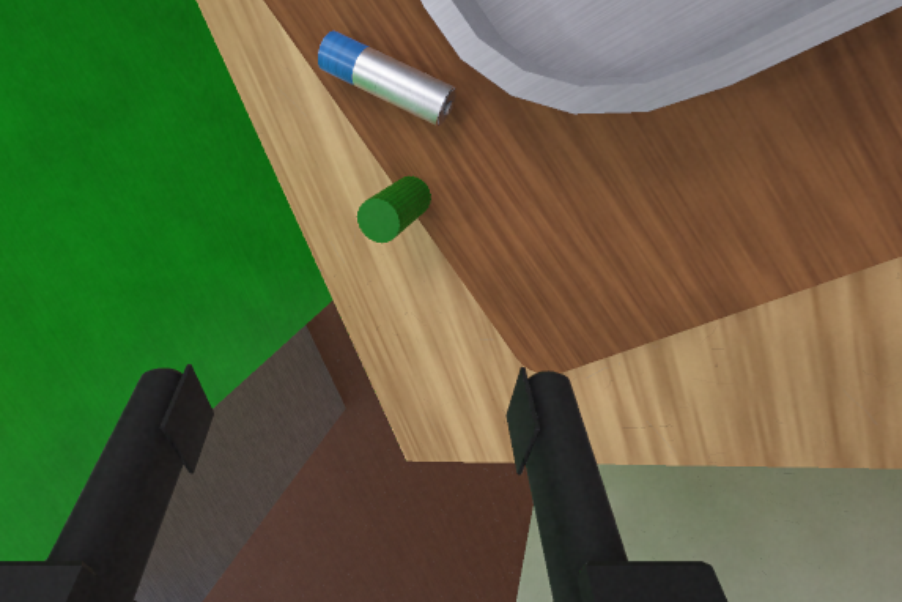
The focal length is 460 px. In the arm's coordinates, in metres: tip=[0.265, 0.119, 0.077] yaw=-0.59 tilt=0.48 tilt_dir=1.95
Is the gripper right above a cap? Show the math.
Cap: at (394, 208)
Going straight down, the gripper lands at: (453, 264)
Error right in the picture ≈ -0.013 m
Error up in the picture ≈ 0.034 m
Picture right, in the arm's axes = (cos(yaw), sin(yaw)) = (cos(-0.59), sin(-0.59)) = (0.831, -0.556)
Picture up, in the arm's axes = (-sin(yaw), cos(yaw)) = (0.556, 0.831)
Move = error right * picture right + error up * picture up = -0.013 * (0.831, -0.556) + 0.034 * (0.556, 0.831) = (0.008, 0.035) m
New position = tip + move = (0.265, 0.119) + (0.008, 0.035) = (0.273, 0.154) m
Distance to move = sqrt(0.008^2 + 0.035^2) = 0.036 m
Lined up (within 0.02 m)? 0.036 >= 0.02, so no
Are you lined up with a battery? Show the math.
Battery: at (386, 78)
Going straight down, the gripper lands at: (453, 264)
Error right in the picture ≈ -0.024 m
Error up in the picture ≈ 0.073 m
Picture right, in the arm's axes = (cos(yaw), sin(yaw)) = (cos(-0.59), sin(-0.59)) = (0.831, -0.556)
Picture up, in the arm's axes = (-sin(yaw), cos(yaw)) = (0.556, 0.831)
Move = error right * picture right + error up * picture up = -0.024 * (0.831, -0.556) + 0.073 * (0.556, 0.831) = (0.021, 0.074) m
New position = tip + move = (0.265, 0.119) + (0.021, 0.074) = (0.286, 0.193) m
Distance to move = sqrt(0.021^2 + 0.074^2) = 0.077 m
Lined up (within 0.02 m)? 0.077 >= 0.02, so no
